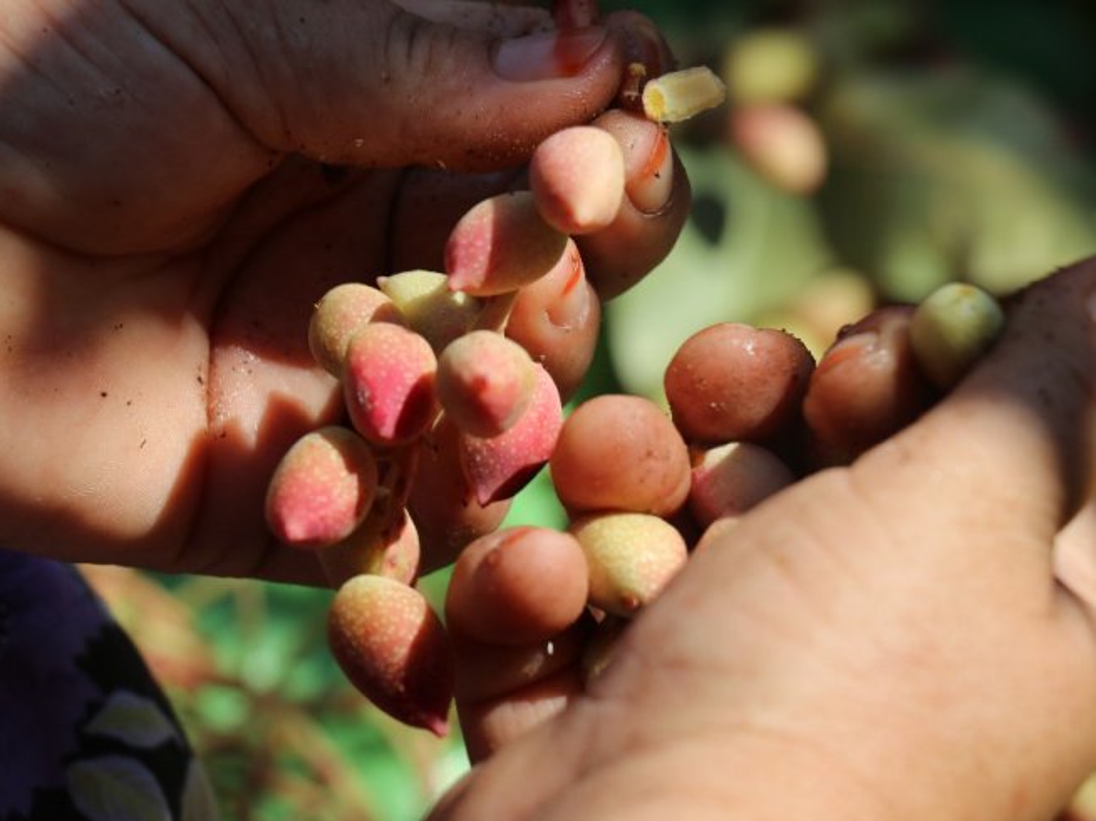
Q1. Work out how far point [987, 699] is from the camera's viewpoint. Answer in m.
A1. 0.230 m.

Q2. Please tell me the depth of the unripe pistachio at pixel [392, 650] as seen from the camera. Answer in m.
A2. 0.253 m.

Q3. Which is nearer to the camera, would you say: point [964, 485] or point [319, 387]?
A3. Point [964, 485].

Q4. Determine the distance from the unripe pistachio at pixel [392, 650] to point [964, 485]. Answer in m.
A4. 0.070 m.

